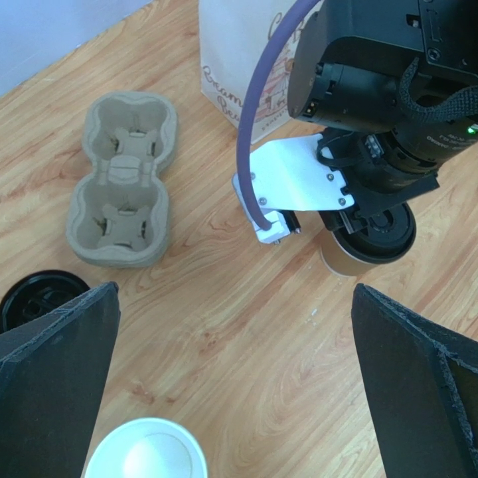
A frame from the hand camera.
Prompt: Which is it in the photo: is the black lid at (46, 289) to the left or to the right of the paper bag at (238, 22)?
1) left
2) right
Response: 1

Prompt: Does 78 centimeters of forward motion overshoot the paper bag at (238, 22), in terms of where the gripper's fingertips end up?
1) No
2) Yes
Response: 2

